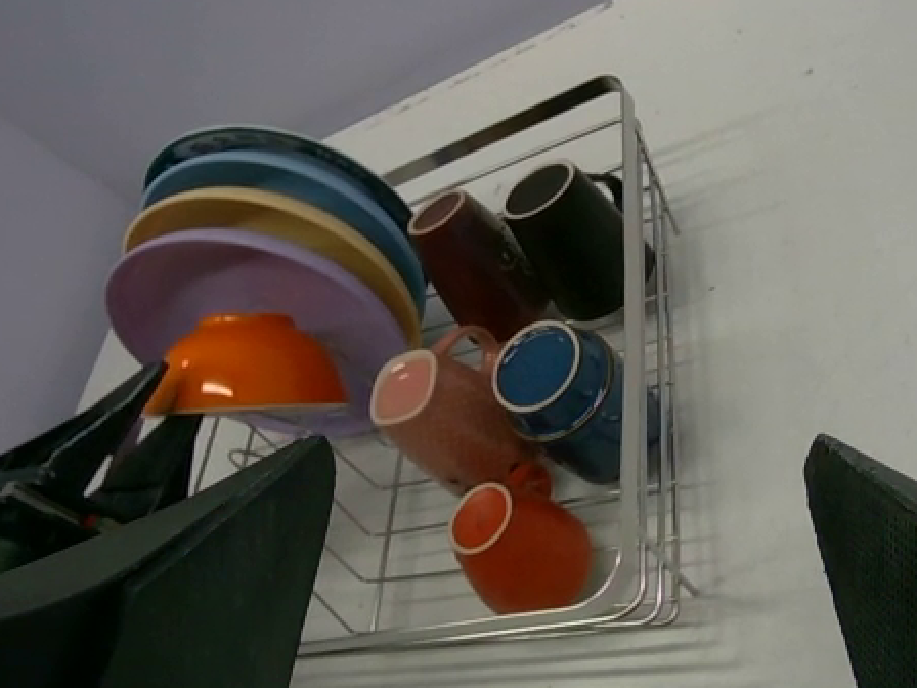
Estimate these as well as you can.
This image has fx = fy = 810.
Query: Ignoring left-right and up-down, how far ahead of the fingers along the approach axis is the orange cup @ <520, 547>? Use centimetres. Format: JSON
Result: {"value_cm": 8.5}
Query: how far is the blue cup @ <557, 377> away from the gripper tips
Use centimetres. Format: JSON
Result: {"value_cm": 23.1}
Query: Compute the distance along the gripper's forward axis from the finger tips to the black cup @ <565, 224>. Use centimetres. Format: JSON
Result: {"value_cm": 25.0}
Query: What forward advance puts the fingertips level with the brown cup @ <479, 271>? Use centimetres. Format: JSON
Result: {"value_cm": 25.9}
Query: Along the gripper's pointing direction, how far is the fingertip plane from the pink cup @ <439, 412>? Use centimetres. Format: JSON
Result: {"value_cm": 14.9}
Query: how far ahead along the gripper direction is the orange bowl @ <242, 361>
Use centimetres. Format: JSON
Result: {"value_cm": 18.9}
